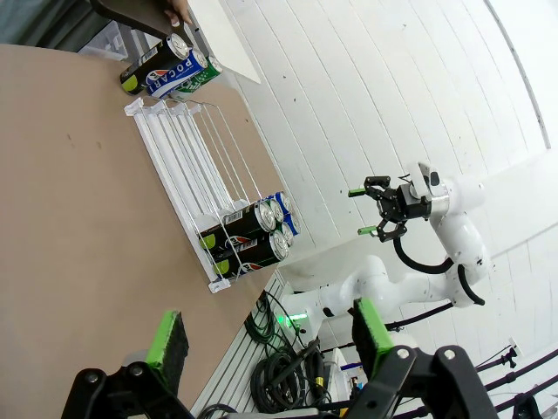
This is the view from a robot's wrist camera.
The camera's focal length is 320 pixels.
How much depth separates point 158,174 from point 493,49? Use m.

1.00 m

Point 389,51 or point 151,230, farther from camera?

point 389,51

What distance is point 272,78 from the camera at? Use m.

1.95 m

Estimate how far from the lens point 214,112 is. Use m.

0.86 m

